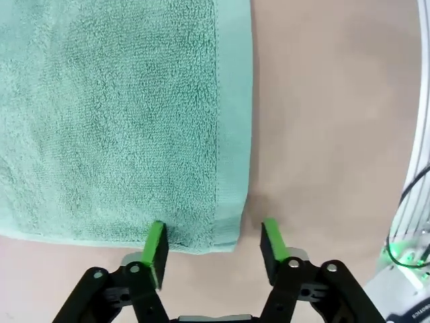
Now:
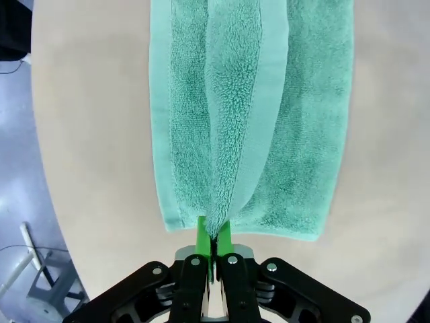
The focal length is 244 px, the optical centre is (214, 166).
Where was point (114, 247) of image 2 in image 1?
out of view
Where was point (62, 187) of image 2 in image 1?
out of view
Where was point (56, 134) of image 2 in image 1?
out of view
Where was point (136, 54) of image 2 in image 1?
out of view
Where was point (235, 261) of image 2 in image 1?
on the gripper
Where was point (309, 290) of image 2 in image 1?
on the gripper
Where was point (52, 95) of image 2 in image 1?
out of view
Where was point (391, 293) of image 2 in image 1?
out of view
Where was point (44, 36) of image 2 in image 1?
out of view
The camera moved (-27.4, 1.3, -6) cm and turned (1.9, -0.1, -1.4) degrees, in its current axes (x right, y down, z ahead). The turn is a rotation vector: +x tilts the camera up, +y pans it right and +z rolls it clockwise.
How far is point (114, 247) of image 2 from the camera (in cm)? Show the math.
Same point in image 1: out of view, so can't triangulate
Depth ≈ 24.2 cm
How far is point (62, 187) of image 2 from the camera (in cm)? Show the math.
Same point in image 1: out of view, so can't triangulate
Depth ≈ 21.8 cm
